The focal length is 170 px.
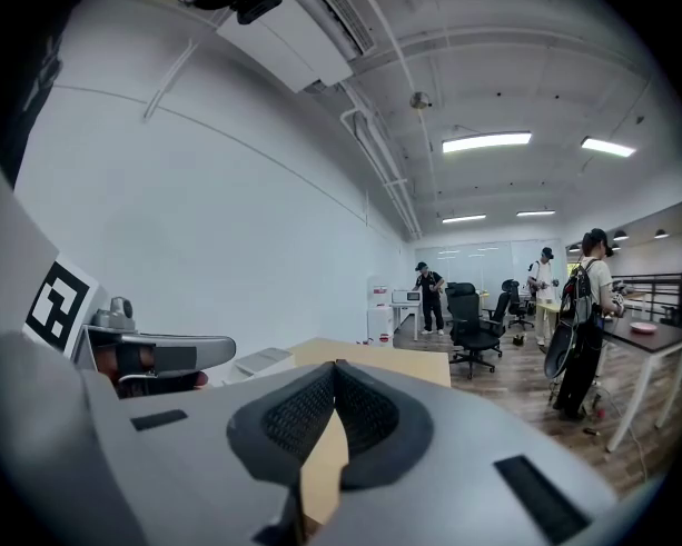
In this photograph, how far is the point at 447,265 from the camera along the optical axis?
4.376m

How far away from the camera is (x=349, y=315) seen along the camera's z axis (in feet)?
5.991

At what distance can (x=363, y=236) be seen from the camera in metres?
2.299

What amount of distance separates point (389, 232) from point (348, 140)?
200.5cm

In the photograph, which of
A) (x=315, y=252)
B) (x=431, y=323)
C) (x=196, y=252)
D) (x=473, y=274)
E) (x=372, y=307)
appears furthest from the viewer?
(x=473, y=274)

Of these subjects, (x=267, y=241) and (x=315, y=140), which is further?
(x=315, y=140)

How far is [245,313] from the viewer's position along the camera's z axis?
2.735ft

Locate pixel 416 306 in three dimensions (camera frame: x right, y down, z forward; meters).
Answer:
(1.423, 0.621, 2.970)

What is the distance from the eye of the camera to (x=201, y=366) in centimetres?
10.7

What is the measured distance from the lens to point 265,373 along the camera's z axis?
0.607m

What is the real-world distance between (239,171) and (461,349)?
340.9cm

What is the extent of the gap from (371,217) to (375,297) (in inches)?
50.92

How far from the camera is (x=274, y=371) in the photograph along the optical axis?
2.120ft

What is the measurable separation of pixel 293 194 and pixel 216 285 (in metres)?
0.869

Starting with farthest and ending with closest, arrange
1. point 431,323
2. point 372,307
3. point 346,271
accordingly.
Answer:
point 431,323, point 372,307, point 346,271

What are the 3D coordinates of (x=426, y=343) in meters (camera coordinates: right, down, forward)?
(1.563, 1.264, 2.727)

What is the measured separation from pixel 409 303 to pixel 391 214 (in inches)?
83.65

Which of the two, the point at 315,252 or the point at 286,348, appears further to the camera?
the point at 315,252

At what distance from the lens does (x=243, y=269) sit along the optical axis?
2.773 ft

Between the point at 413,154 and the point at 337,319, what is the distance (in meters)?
3.309

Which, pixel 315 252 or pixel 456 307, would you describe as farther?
pixel 456 307

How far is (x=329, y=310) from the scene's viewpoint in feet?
4.977

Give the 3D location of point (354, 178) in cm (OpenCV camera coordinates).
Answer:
(19.0, -133.7, 220.2)
